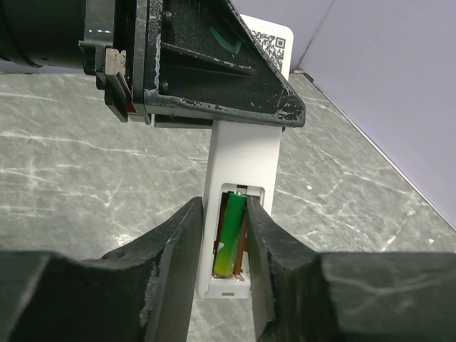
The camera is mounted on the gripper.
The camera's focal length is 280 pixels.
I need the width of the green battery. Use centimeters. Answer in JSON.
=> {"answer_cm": 1.0}
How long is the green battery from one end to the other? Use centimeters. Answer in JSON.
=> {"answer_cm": 4.5}
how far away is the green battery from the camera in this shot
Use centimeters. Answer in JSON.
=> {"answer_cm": 14.6}
